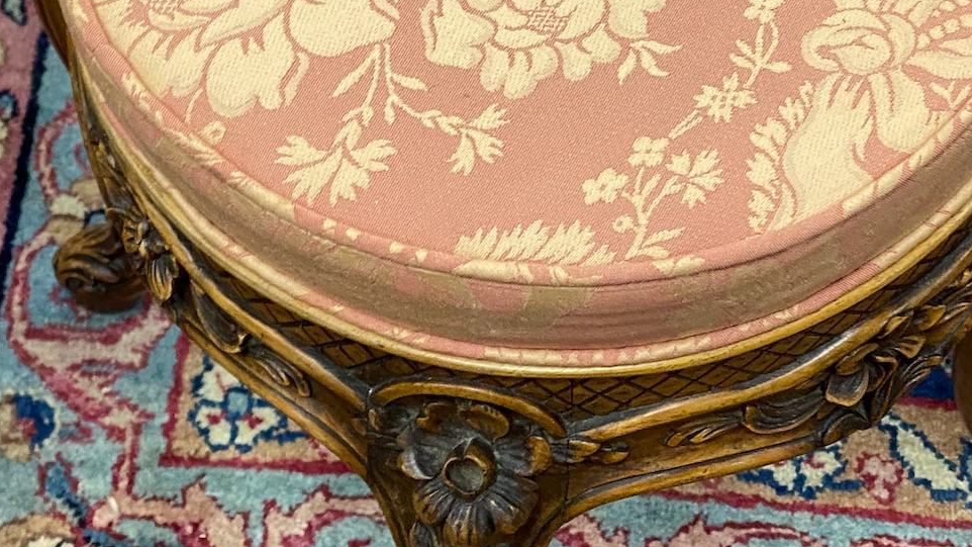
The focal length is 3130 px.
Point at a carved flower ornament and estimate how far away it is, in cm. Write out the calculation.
Location: (472, 470)
Endpoints: (422, 413), (519, 524)
Span in the image = √((519 − 422)² + (524 − 413)²) = 147 px
Real span ≈ 5.6 cm
Distance from the camera = focal length × real span ÷ span in the image = 3130 × 5.6 ÷ 147 = 119.2 cm
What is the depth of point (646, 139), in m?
1.166
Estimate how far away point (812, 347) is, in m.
1.206
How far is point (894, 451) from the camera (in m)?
1.560
